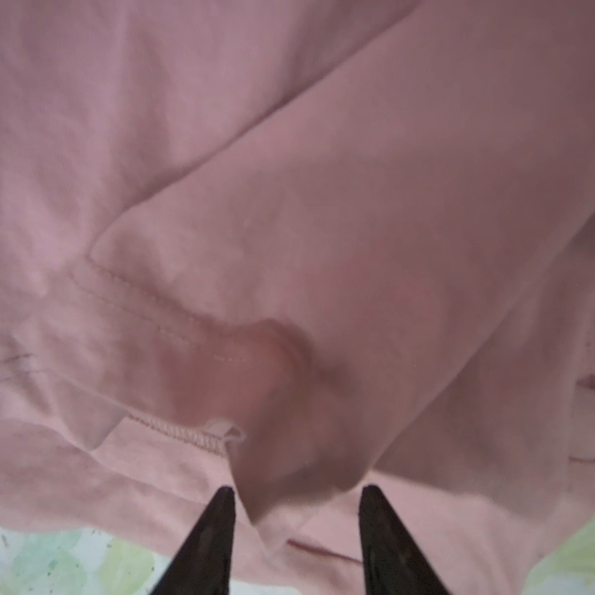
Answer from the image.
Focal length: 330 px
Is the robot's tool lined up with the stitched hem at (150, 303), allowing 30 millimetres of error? nope
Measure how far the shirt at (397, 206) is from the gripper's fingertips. 81 millimetres
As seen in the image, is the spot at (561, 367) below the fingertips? nope
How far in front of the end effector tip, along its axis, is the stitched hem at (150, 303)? 20 millimetres
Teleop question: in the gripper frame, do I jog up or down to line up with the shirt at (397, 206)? up
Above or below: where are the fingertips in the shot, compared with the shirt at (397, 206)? below
